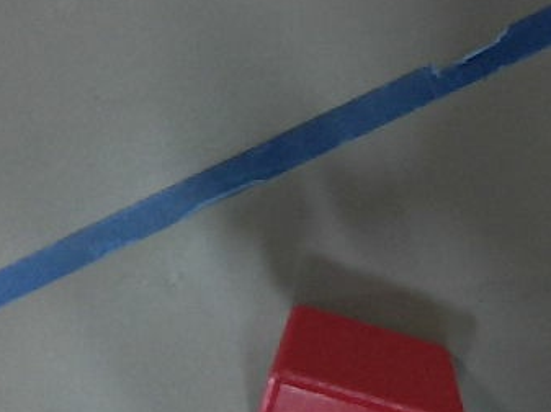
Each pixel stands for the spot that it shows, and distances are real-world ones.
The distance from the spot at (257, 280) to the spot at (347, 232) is 3.0 centimetres.
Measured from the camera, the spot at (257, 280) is 22.2 centimetres away.
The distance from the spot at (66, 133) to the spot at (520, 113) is 12.6 centimetres.
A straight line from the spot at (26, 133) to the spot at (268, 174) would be 6.9 centimetres long.
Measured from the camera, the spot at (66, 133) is 22.0 centimetres away.
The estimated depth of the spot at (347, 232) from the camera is 21.6 centimetres.
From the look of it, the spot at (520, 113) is 20.2 centimetres from the camera.
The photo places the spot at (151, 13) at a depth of 21.0 centimetres.
